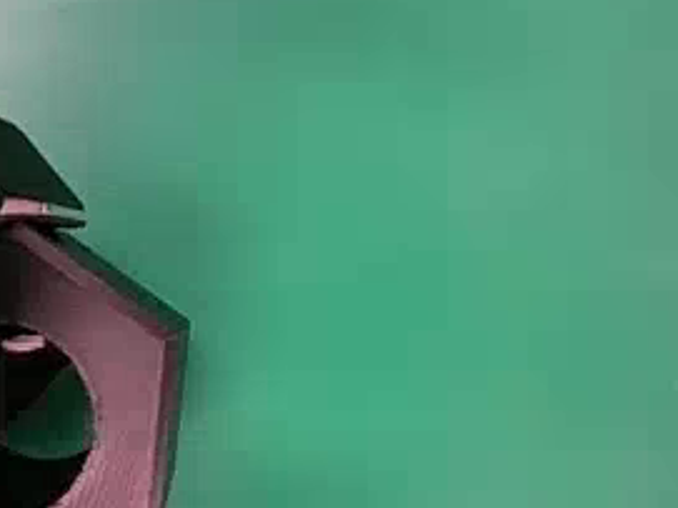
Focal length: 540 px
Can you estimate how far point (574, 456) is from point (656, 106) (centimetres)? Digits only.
22.5
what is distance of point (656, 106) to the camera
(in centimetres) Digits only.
35.8
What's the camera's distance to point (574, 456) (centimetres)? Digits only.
32.7
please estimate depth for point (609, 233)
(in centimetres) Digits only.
33.7
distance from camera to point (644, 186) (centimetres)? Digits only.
35.3
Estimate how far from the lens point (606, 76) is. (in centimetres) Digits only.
33.7
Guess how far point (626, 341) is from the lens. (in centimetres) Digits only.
34.7
